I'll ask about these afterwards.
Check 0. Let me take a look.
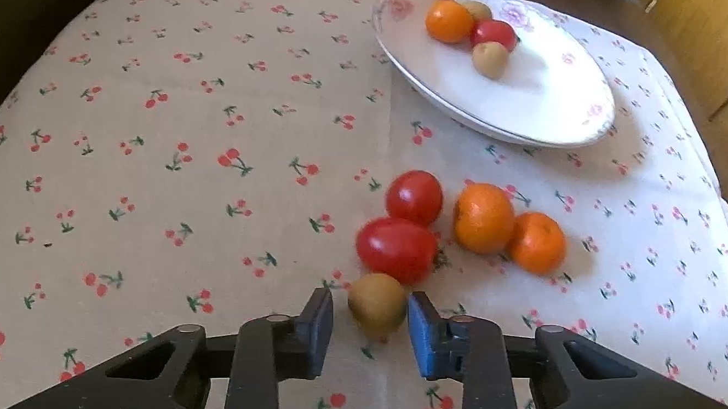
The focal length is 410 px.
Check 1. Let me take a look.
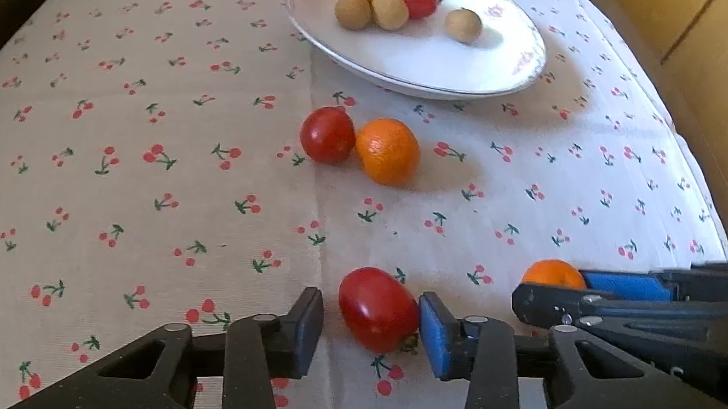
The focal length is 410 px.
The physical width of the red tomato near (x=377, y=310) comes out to 0.034 meters.
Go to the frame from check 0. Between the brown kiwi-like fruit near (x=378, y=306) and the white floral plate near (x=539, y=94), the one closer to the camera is the brown kiwi-like fruit.
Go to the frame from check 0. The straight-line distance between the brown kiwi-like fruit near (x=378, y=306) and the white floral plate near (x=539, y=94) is 0.218 meters.
